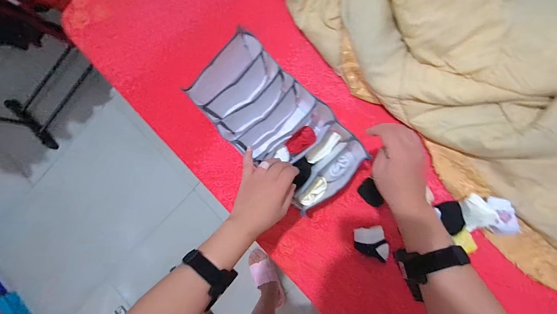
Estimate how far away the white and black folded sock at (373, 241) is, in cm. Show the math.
Opposite edges: (379, 225), (379, 261)
Actual size ≈ 7.8 cm
Apparent size = 261 - 225 = 36 px
Focal length ≈ 250 px
Distance from the camera = focal length · actual size / apparent size = 250 · 7.8 / 36 = 54.2 cm
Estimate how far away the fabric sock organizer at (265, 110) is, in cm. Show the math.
Opposite edges: (213, 58), (345, 185)
Actual size ≈ 40.0 cm
Apparent size = √((345 - 213)² + (185 - 58)²) = 183 px
Distance from the camera = focal length · actual size / apparent size = 250 · 40.0 / 183 = 54.6 cm
